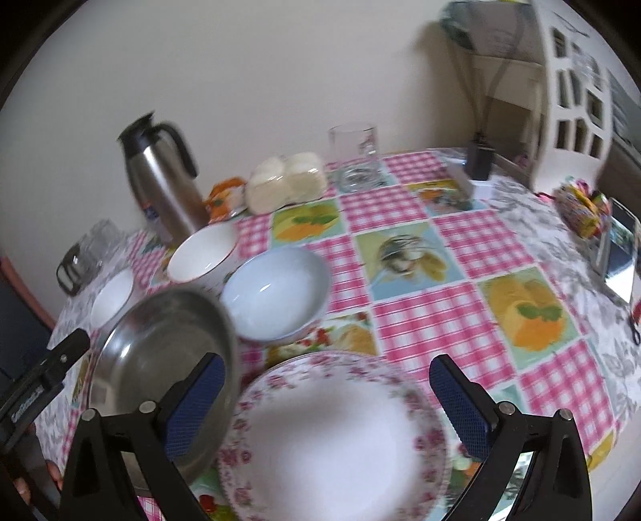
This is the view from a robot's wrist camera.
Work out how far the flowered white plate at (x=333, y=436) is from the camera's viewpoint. ~6.8 inches
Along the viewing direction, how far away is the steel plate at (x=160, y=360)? ~9.0 inches
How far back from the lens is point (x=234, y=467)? ~6.0 inches
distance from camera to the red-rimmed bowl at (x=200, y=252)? ~13.0 inches
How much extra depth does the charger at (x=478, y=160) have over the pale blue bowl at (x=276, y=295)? ~1.6 inches
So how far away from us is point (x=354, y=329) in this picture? ~9.7 inches
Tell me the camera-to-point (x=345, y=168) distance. ~16.2 inches
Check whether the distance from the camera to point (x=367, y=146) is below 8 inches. no
